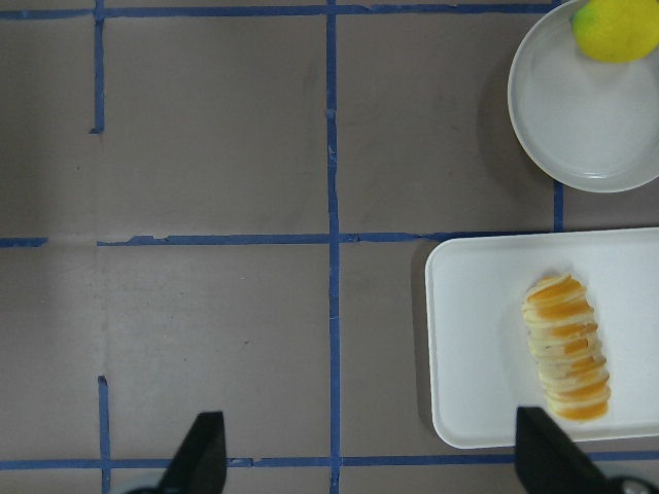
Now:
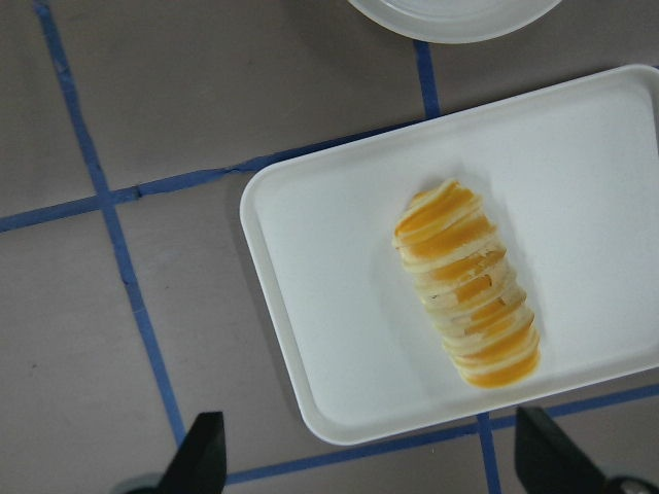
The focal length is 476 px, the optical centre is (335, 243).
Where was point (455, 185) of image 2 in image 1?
[571, 277]
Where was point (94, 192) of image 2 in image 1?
[328, 232]
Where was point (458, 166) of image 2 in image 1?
[569, 265]
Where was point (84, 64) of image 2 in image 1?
[348, 152]
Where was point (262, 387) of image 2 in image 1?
[403, 393]
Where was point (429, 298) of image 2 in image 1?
[543, 348]
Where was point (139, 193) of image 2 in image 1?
[358, 239]
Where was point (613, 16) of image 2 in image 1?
out of view
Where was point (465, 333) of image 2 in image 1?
[565, 376]
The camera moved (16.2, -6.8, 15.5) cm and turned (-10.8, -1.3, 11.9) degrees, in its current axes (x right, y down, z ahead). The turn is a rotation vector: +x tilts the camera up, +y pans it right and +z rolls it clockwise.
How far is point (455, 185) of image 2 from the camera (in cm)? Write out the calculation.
Match in image 1: (571, 277)
Lens distortion: small
Corrected for the turn = (571, 277) rotated by (10.8, 1.3, -11.9) degrees = (581, 135)
Shift in x = 581 - 455 = 126 px
Pixels from centre = 581 - 335 = 246 px
Depth = (focal length × move right - pixels from centre × move ahead) / shift = (476 × 16.2 - 246 × 15.5) / 126 = (7711.2 - 3813) / 126 = 3898.2 / 126 = 30.9 cm
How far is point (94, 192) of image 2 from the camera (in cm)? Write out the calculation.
Match in image 1: (328, 232)
Lens distortion: small
Corrected for the turn = (328, 232) rotated by (10.8, 1.3, -11.9) degrees = (327, 142)
Shift in x = 327 - 94 = 233 px
Pixels from centre = 327 - 335 = -8 px
Depth = (focal length × move right - pixels from centre × move ahead) / shift = (476 × 16.2 - (-8) × 15.5) / 233 = (7711.2 - (-124)) / 233 = 7835.2 / 233 = 33.6 cm
